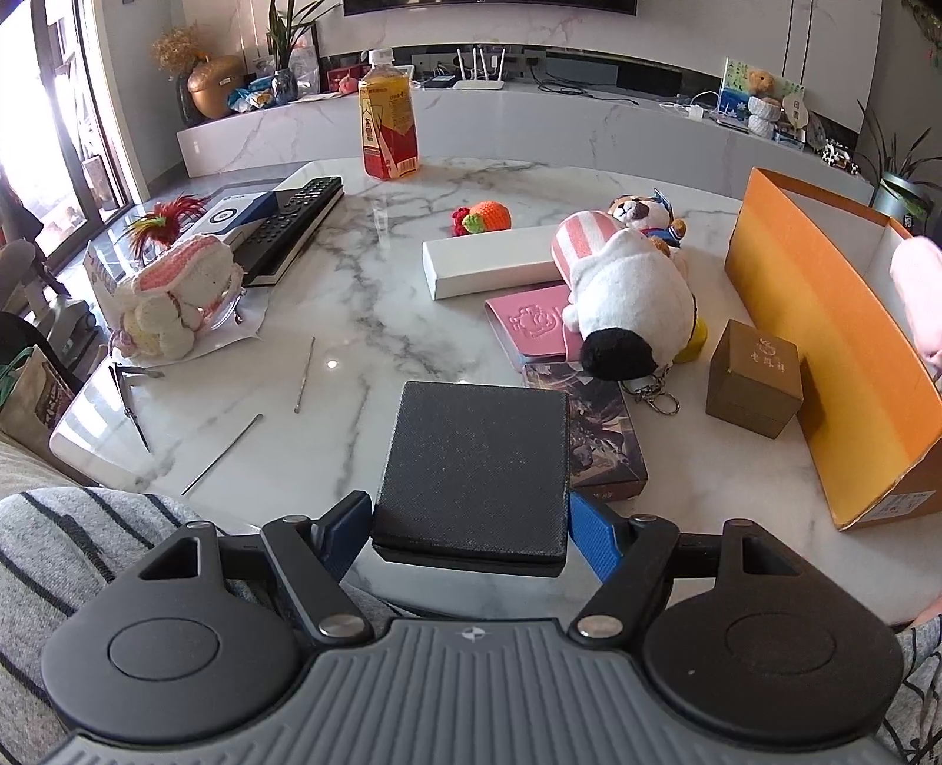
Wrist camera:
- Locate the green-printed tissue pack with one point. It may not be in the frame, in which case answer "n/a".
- n/a
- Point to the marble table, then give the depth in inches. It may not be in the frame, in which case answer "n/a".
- (366, 305), 14 in
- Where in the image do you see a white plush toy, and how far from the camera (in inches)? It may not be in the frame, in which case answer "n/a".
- (631, 305), 9 in
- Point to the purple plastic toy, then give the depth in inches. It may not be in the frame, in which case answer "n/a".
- n/a
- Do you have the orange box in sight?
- yes
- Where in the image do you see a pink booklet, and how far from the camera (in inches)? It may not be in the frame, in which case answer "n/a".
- (530, 324), 12 in
